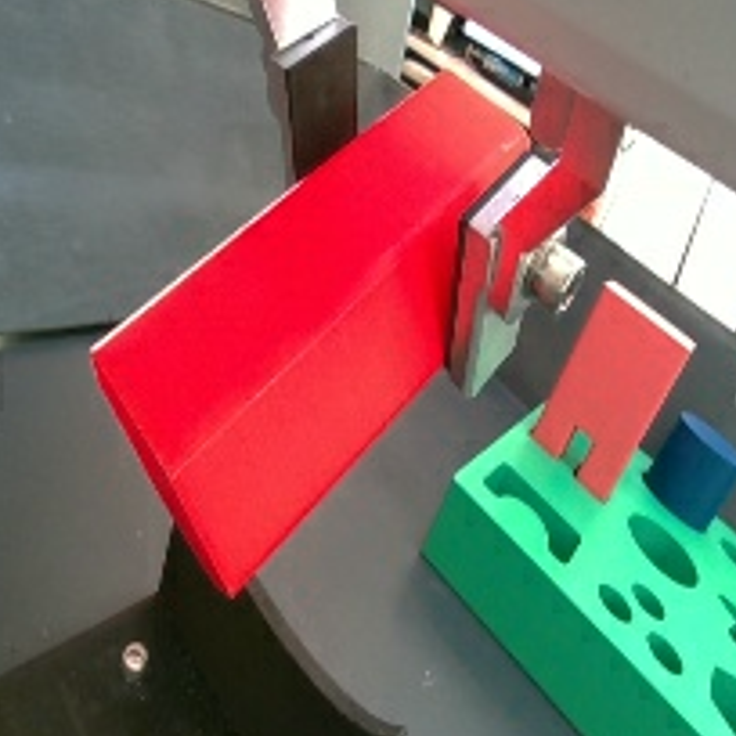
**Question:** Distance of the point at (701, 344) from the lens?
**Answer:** About 50.2 centimetres

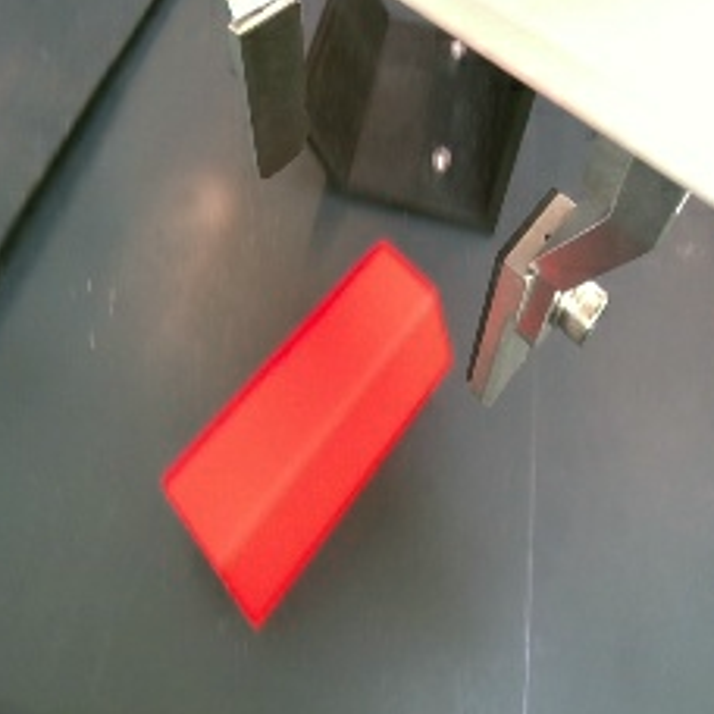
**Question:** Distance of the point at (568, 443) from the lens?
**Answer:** About 20.4 centimetres

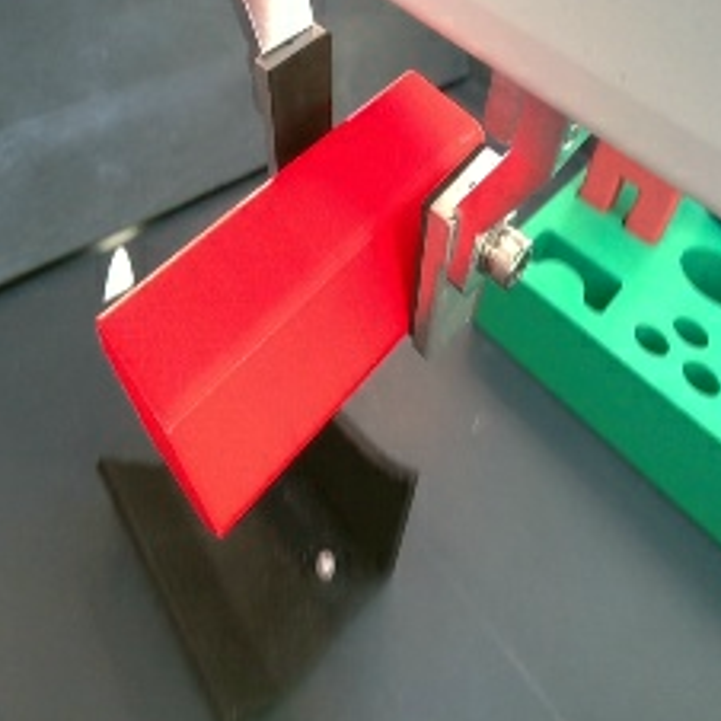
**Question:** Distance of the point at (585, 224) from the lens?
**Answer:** About 38.0 centimetres

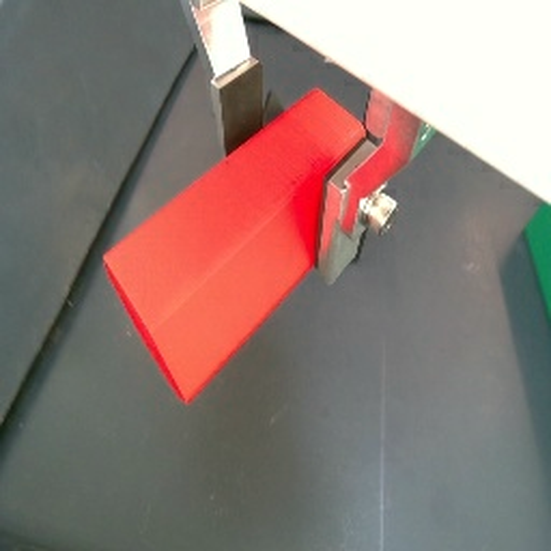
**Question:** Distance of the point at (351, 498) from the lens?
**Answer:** About 21.2 centimetres

